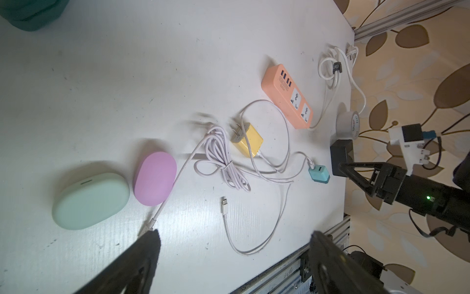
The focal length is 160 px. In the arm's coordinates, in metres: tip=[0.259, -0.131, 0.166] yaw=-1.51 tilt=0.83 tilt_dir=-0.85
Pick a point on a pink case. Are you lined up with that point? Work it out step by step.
Pink case: at (157, 172)
Going straight down, the gripper lands at: (162, 193)
Gap right in the picture ≈ -0.006 m
Gap up in the picture ≈ 0.023 m
Picture right, in the arm's axes = (cos(yaw), sin(yaw)) = (cos(-1.51), sin(-1.51)) = (0.061, -0.998)
Picture up, in the arm's axes = (-sin(yaw), cos(yaw)) = (0.998, 0.061)
Move = gap right · picture right + gap up · picture up = -0.006 · (0.061, -0.998) + 0.023 · (0.998, 0.061) = (0.023, 0.007) m
Goal = tip + move = (0.259, -0.131) + (0.023, 0.007) = (0.282, -0.124) m
Length of the move = √(0.023² + 0.007²) = 0.024 m
Lined up (within 0.02 m)? 0.024 ≥ 0.02, so no
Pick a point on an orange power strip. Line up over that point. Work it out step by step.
Orange power strip: at (279, 87)
Going straight down, the gripper lands at: (162, 193)
Gap right in the picture ≈ 0.210 m
Gap up in the picture ≈ 0.157 m
Picture right, in the arm's axes = (cos(yaw), sin(yaw)) = (cos(-1.51), sin(-1.51)) = (0.061, -0.998)
Picture up, in the arm's axes = (-sin(yaw), cos(yaw)) = (0.998, 0.061)
Move = gap right · picture right + gap up · picture up = 0.210 · (0.061, -0.998) + 0.157 · (0.998, 0.061) = (0.169, -0.200) m
Goal = tip + move = (0.259, -0.131) + (0.169, -0.200) = (0.428, -0.331) m
Length of the move = √(0.169² + (-0.200)²) = 0.262 m
Lined up before moving (within 0.02 m)? 0.262 ≥ 0.02, so no
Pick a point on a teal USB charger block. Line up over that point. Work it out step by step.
Teal USB charger block: at (319, 174)
Going straight down, the gripper lands at: (162, 193)
Gap right in the picture ≈ 0.404 m
Gap up in the picture ≈ -0.020 m, ignoring height (the point only appears above the landing spot because of the viewpoint)
Picture right, in the arm's axes = (cos(yaw), sin(yaw)) = (cos(-1.51), sin(-1.51)) = (0.061, -0.998)
Picture up, in the arm's axes = (-sin(yaw), cos(yaw)) = (0.998, 0.061)
Move = gap right · picture right + gap up · picture up = 0.404 · (0.061, -0.998) + (-0.020) · (0.998, 0.061) = (0.005, -0.404) m
Goal = tip + move = (0.259, -0.131) + (0.005, -0.404) = (0.264, -0.535) m
Length of the move = √(0.005² + (-0.404)²) = 0.404 m
Lined up before moving (within 0.02 m)? 0.404 ≥ 0.02, so no
